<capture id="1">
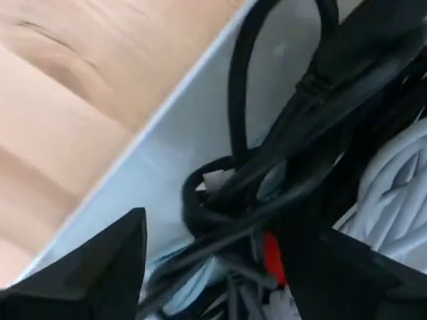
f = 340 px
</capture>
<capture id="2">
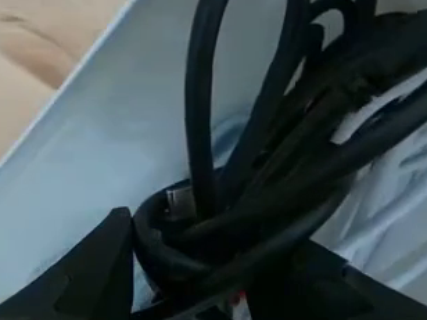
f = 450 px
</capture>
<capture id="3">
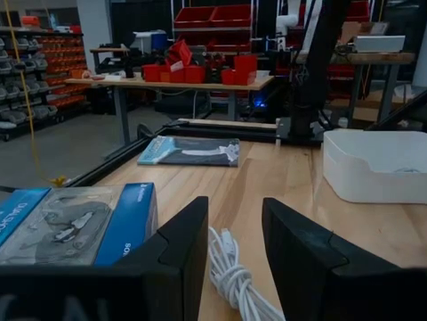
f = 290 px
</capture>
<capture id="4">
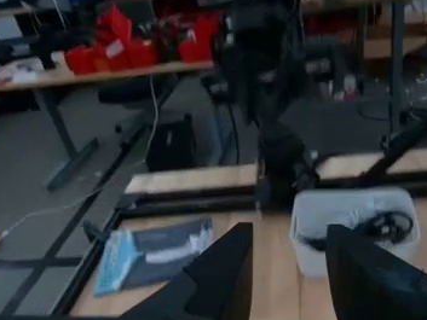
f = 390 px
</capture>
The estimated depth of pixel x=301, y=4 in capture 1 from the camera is 123 millimeters.
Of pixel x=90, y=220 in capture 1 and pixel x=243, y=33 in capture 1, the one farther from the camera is pixel x=90, y=220 in capture 1.
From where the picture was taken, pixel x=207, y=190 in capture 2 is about 97 millimeters away.
